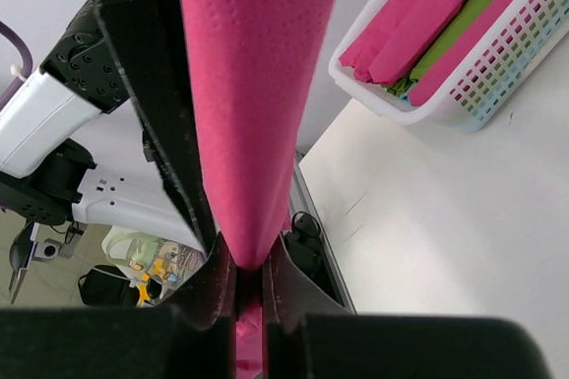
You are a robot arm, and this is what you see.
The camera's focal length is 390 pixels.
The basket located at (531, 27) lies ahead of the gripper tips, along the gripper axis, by 25.5 cm.
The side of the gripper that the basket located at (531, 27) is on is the right.
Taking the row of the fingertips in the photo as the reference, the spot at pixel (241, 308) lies below it.
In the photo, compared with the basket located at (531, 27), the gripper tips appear lower.
